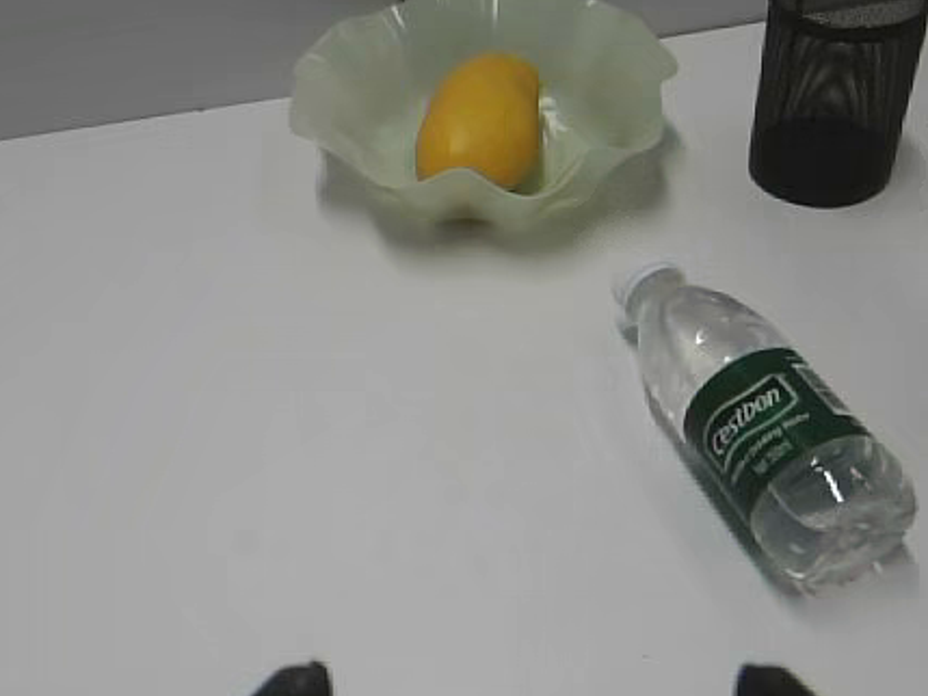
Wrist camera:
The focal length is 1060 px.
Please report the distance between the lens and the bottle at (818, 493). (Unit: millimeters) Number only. 393
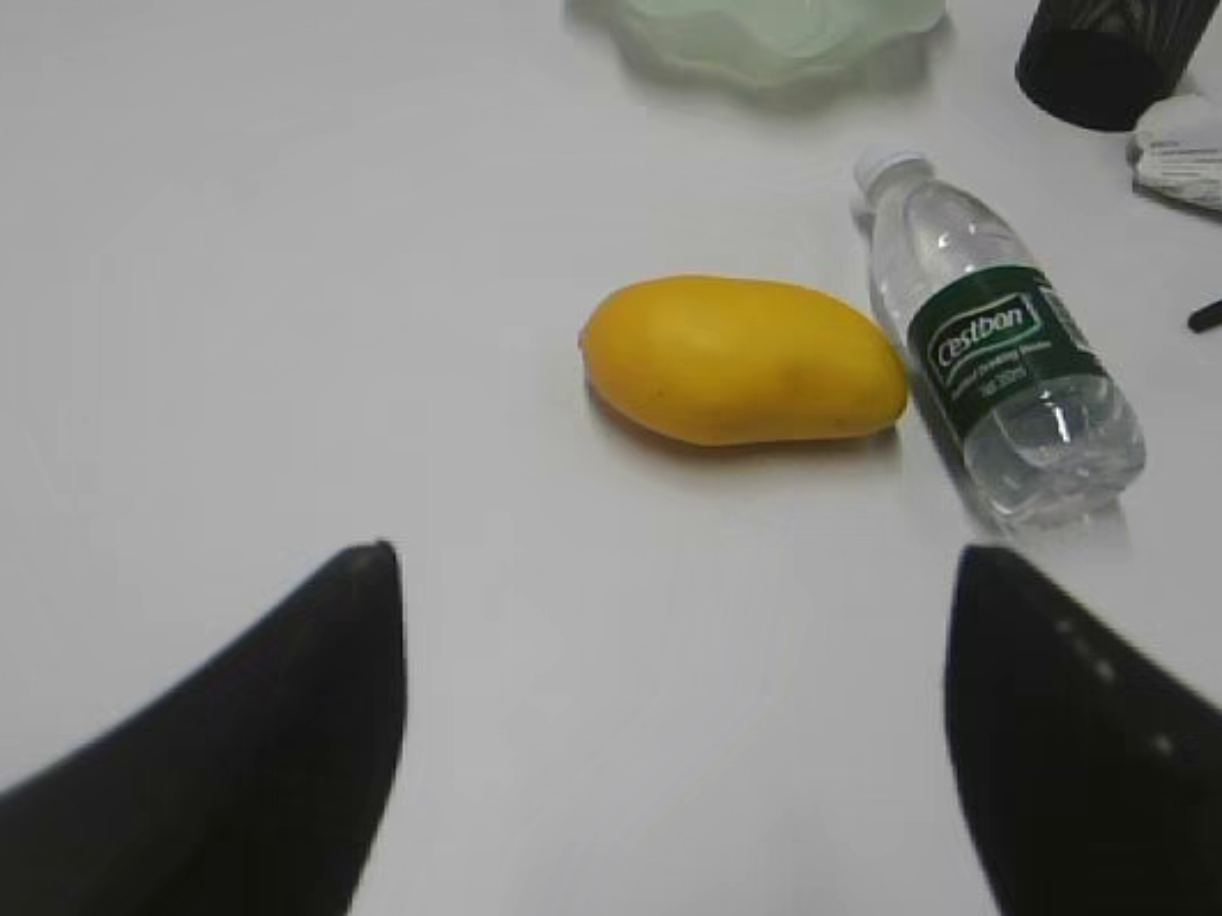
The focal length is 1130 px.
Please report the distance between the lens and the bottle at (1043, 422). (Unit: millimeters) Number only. 393
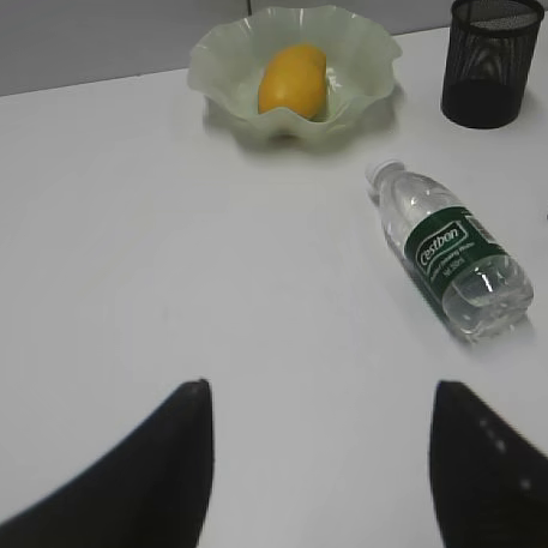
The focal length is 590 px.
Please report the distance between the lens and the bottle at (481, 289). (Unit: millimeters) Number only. 395
